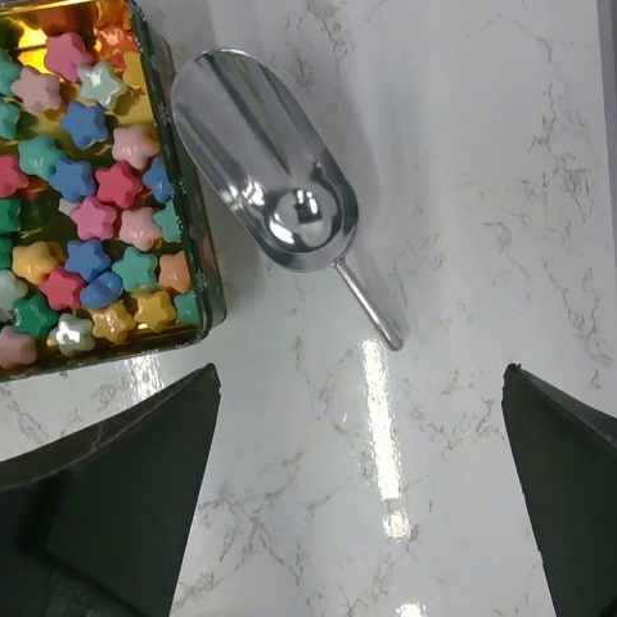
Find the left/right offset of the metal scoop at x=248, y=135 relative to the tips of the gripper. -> 5.1 centimeters left.
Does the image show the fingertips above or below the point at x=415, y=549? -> Above.
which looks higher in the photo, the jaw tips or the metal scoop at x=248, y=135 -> The metal scoop at x=248, y=135.
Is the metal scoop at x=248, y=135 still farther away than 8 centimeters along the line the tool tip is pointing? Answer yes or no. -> Yes.
